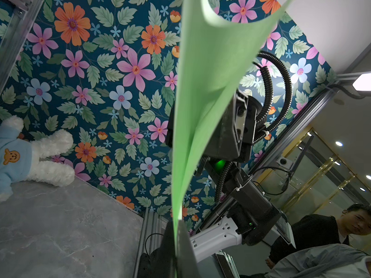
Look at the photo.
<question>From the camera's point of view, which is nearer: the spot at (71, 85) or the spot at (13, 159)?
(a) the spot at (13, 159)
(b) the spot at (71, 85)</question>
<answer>(a) the spot at (13, 159)</answer>
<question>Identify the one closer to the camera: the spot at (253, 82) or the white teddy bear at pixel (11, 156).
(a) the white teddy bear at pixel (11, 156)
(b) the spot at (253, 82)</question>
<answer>(a) the white teddy bear at pixel (11, 156)</answer>
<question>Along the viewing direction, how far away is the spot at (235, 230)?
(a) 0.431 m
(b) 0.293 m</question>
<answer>(a) 0.431 m</answer>
